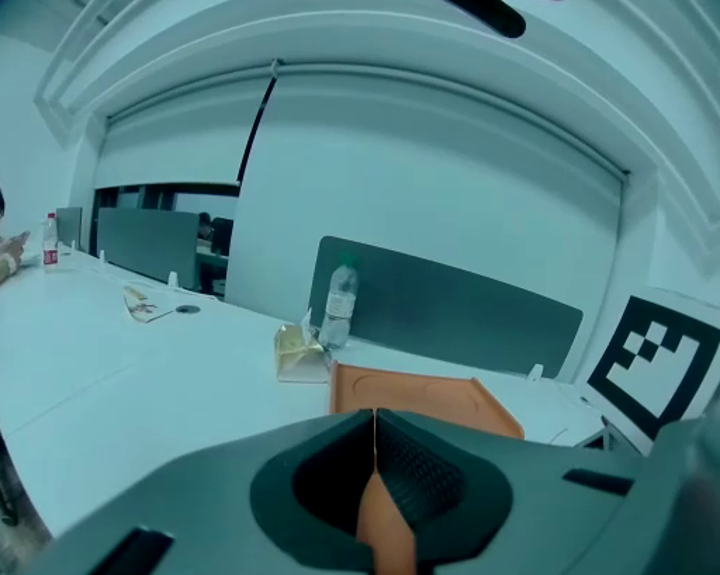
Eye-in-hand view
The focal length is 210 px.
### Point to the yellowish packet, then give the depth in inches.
(296, 353), 14 inches

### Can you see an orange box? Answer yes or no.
Yes

